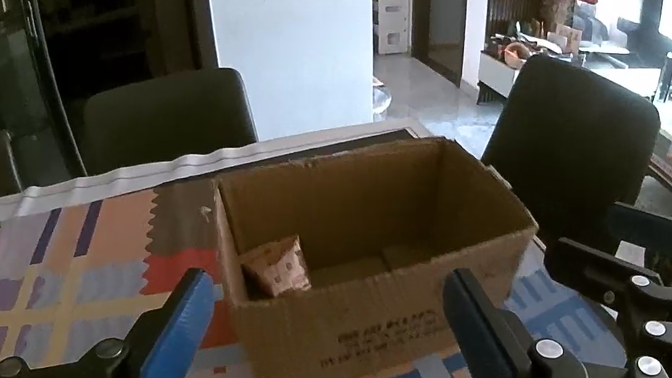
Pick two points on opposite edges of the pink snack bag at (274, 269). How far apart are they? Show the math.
Actual size ≈ 5.5 cm
Edges: (250, 276), (304, 261)
Size in pixels = √((304 - 250)² + (276 - 261)²) = 56 px
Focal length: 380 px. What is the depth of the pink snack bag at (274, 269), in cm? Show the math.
Distance from the camera = focal length · actual size / size in pixels = 380 · 5.5 / 56 = 37.3 cm
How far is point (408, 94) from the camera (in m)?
2.720
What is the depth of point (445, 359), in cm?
31.9
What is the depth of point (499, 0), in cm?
217.1
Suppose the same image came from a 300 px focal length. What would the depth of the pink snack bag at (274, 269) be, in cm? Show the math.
Distance from the camera = focal length · actual size / size in pixels = 300 · 5.5 / 56 = 29.5 cm
